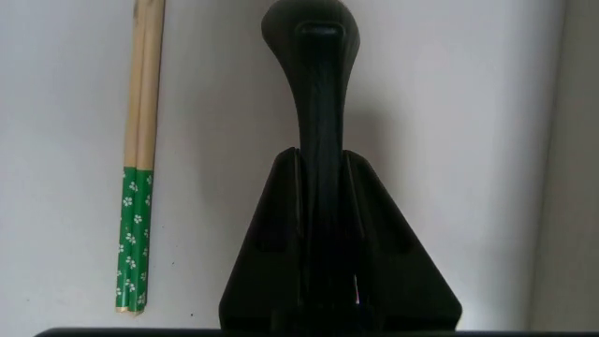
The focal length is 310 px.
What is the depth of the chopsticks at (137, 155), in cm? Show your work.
Real span ≈ 1.5 cm
Edge pixels: (124, 155), (154, 157)
Span in pixels = sqrt((154 - 124)^2 + (157 - 155)^2) = 30 px
Distance = focal length * real span / span in pixels = 310 * 1.5 / 30 = 15.5 cm
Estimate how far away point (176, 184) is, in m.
0.165
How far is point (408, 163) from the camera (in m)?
0.169
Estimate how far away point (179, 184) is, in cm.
16.5
